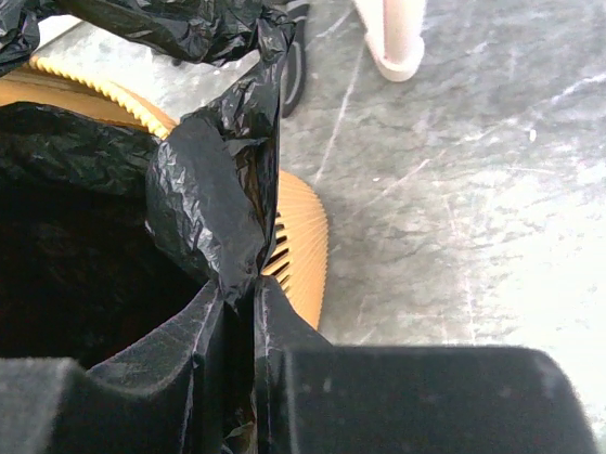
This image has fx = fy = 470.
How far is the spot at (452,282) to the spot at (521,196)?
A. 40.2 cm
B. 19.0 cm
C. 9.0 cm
C
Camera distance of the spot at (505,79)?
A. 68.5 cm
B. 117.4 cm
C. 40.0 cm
C
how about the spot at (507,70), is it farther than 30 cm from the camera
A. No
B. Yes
B
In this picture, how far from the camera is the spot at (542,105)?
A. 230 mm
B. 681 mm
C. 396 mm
C
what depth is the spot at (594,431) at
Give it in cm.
3.2 cm
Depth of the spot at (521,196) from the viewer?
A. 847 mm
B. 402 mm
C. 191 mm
B
